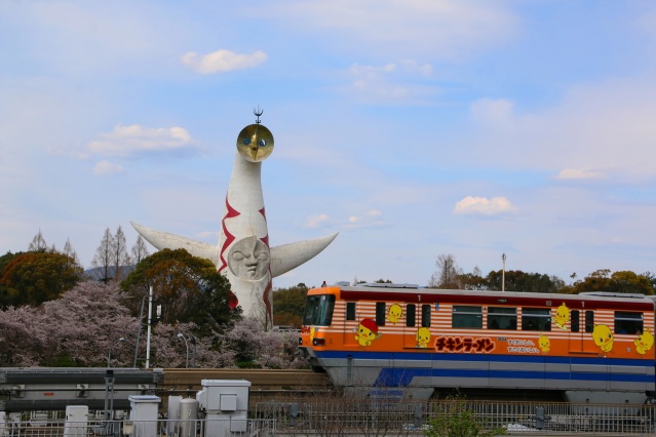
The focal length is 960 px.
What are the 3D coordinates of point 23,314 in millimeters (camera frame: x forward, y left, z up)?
(53355, 16888, -5317)

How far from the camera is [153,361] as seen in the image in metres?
51.2

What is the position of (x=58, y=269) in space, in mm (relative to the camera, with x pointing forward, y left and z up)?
(75638, 21202, -3991)

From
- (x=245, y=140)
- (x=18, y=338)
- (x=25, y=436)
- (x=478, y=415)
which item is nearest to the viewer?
(x=25, y=436)

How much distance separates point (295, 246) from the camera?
7075 centimetres

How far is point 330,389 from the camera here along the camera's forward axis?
2866 centimetres

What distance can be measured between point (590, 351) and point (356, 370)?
24.1 feet

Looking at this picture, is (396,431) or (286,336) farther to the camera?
(286,336)

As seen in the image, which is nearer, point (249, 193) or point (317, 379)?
point (317, 379)

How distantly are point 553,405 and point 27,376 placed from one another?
15480mm

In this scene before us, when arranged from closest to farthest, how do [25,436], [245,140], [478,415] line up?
[25,436], [478,415], [245,140]

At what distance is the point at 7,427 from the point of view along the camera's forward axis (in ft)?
73.6

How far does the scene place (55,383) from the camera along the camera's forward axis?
81.9ft

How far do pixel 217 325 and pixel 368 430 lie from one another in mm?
35241

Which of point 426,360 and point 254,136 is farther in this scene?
point 254,136

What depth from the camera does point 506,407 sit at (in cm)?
2755

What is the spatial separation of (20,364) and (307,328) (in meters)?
25.6

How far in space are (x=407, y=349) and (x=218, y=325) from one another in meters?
29.6

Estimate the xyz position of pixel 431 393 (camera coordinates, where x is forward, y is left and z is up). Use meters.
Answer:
(29.06, -3.13, -5.28)

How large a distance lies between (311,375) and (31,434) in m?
9.03

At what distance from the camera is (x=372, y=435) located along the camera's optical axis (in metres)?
23.0

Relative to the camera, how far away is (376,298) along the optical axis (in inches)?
1134

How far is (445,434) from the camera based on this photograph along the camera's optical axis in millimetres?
20923
